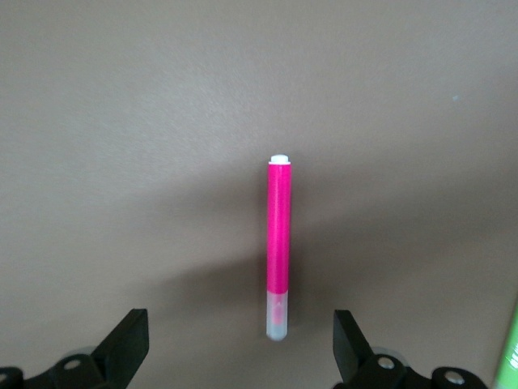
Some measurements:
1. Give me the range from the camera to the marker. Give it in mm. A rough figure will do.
215 millimetres
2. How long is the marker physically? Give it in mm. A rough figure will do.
137 millimetres
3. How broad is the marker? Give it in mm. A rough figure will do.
15 millimetres
